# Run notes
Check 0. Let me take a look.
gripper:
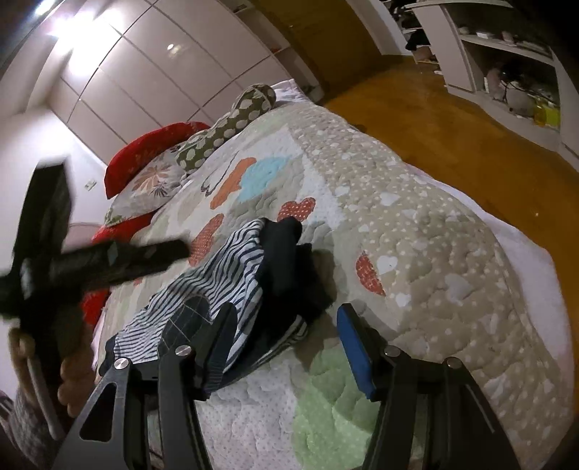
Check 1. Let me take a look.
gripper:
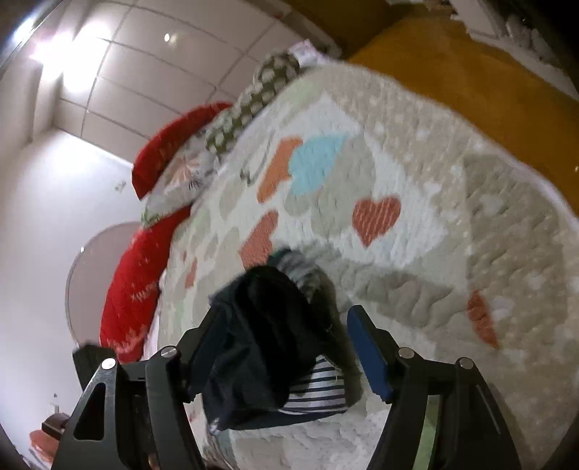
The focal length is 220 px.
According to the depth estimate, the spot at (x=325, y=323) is 0.161 meters from the camera.
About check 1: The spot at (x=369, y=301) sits 0.142 meters from the camera.
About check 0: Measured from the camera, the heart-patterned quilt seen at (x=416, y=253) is 0.118 meters away.
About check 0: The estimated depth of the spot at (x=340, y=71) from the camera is 1.882 meters.
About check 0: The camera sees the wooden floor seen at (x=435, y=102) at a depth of 0.954 meters.
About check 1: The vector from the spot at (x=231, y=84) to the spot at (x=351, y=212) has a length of 2.060 meters.
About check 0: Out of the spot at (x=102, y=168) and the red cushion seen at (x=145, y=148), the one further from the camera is the spot at (x=102, y=168).
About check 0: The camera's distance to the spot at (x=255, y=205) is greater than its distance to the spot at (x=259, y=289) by 0.134 meters.
